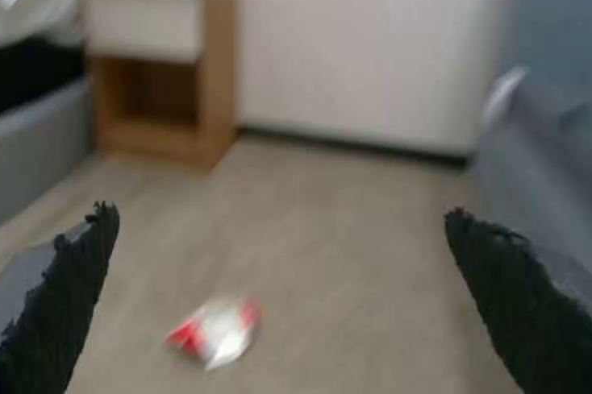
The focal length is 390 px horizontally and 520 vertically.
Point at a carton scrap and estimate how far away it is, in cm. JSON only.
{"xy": [215, 329], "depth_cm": 70.7}
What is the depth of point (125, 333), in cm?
72.8
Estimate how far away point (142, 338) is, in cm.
72.2
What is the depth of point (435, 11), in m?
1.20
